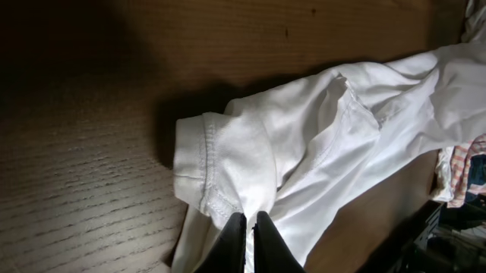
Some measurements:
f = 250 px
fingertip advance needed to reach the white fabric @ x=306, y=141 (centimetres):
10.3
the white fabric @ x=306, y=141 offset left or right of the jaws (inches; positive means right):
1.9
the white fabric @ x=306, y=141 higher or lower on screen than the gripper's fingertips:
higher
